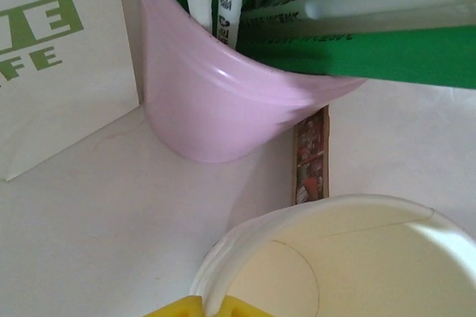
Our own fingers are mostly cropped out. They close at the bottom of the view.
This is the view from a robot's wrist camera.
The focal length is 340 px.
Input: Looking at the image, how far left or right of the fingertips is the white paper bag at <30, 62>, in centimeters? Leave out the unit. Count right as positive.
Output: -7.3
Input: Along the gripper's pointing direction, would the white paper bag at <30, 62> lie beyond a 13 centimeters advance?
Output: No.
